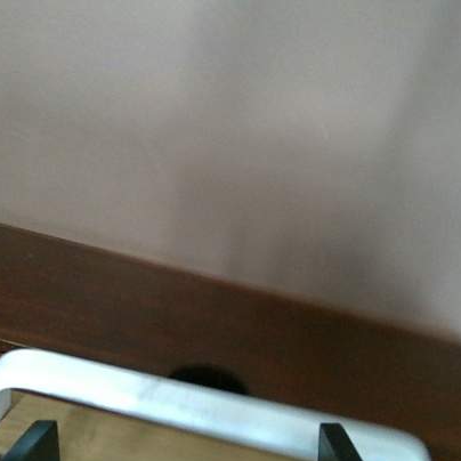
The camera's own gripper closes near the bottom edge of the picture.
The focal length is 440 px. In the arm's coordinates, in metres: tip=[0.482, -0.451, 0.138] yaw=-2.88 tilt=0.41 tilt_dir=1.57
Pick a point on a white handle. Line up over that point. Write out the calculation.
White handle: at (247, 421)
Where the gripper would land: (223, 270)
Error right in the image ≈ 0.022 m
Error up in the image ≈ 0.015 m (as if seen from straight overhead; perspective puts the point's pixel below the landing spot)
Image right, in the arm's axes = (cos(yaw), sin(yaw)) = (cos(-2.88), sin(-2.88)) = (-0.966, -0.259)
Image up, in the arm's axes = (-sin(yaw), cos(yaw)) = (0.259, -0.966)
Move = error right × image right + error up × image up = 0.022 × (-0.966, -0.259) + 0.015 × (0.259, -0.966) = (-0.017, -0.020) m
Target = tip + move = (0.482, -0.451) + (-0.017, -0.020) = (0.465, -0.471) m
Length of the move = √((-0.017)² + (-0.020)²) = 0.026 m
Lined up before moving (within 0.02 m)? 0.026 ≥ 0.02, so no
